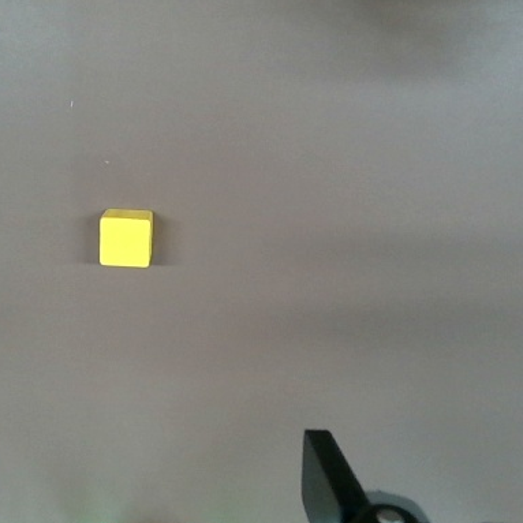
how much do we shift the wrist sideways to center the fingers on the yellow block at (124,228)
Left: 1.9 inches.

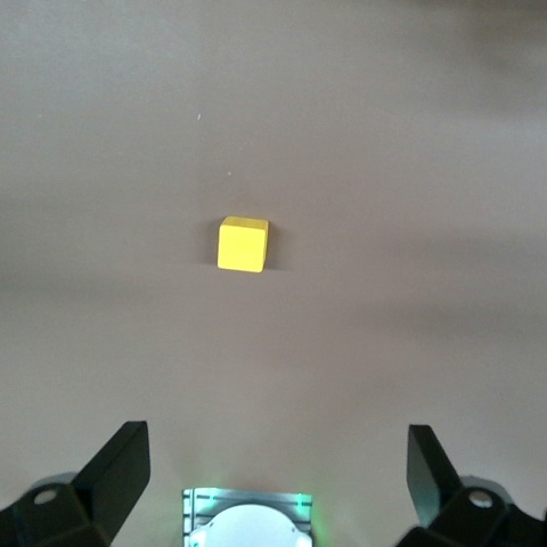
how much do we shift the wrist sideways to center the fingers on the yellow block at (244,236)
Left: 2.3 inches.

